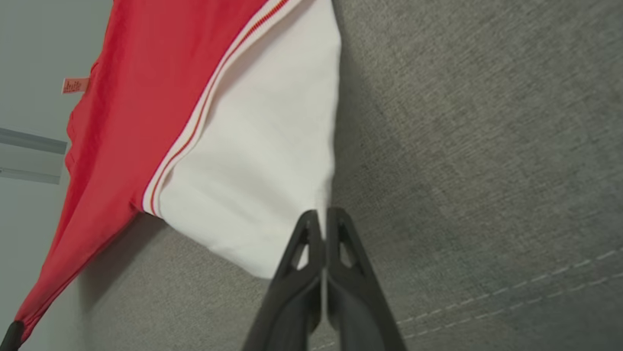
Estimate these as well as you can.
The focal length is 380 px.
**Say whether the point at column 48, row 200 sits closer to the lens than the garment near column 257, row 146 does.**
no

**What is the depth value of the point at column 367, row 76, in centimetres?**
14.6 cm

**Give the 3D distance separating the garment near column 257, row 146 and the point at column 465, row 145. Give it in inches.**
3.3 in

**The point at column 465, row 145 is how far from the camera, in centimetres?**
12.2 cm

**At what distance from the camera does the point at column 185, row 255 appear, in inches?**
10.0 in

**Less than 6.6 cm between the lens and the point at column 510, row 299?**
no

